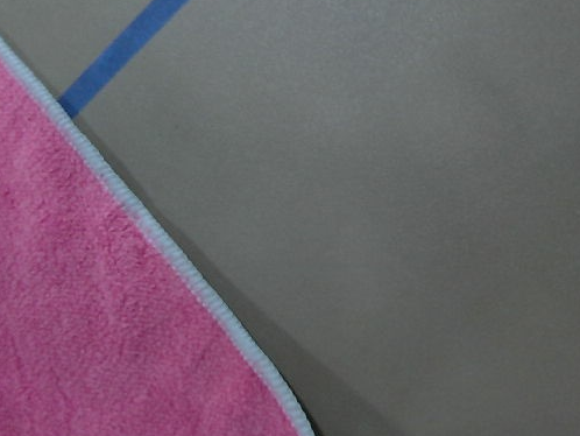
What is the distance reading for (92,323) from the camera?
19.8 centimetres

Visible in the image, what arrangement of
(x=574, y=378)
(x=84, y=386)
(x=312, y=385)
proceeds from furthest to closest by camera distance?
(x=84, y=386), (x=312, y=385), (x=574, y=378)

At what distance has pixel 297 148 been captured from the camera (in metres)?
0.18

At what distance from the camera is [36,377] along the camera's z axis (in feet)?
0.67

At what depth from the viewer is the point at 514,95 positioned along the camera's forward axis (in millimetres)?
162

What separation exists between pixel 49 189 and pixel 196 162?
0.06 m

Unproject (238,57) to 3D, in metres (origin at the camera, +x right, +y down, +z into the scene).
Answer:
(-0.018, -0.056, 0.187)

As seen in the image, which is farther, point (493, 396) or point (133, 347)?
point (133, 347)

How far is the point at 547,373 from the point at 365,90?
0.10 meters

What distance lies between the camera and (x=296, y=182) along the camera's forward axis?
18.0 cm

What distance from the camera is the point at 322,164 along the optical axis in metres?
0.18

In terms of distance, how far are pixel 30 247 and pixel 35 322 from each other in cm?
2.8

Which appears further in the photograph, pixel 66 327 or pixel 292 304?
pixel 66 327

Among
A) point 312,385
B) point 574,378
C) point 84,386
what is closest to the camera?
point 574,378

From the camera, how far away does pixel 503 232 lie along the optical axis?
0.16m

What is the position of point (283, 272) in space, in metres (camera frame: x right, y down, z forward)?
(-0.002, 0.018, 0.181)

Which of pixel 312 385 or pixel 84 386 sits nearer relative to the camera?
pixel 312 385

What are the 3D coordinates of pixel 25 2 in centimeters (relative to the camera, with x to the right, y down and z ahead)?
(-10.4, -8.4, 21.2)

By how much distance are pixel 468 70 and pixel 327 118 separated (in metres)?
0.05

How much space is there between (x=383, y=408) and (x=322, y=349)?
0.088ft

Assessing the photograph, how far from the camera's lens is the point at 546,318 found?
158 mm

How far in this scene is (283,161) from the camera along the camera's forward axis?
0.18 meters
